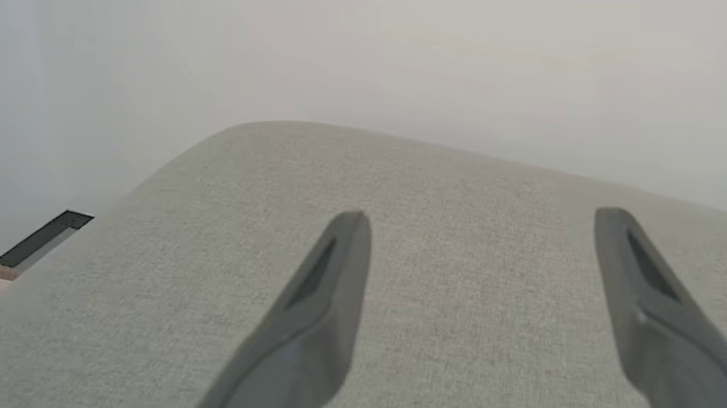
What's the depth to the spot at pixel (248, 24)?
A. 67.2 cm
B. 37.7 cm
A. 67.2 cm
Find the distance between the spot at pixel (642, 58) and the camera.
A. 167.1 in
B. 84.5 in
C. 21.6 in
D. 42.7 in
C. 21.6 in
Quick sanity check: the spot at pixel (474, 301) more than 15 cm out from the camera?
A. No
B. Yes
B. Yes
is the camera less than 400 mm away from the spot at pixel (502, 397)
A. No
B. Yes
B. Yes
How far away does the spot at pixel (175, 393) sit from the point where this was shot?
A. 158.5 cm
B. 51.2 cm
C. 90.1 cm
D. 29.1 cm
D. 29.1 cm
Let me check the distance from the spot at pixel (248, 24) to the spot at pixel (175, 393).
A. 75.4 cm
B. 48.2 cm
B. 48.2 cm
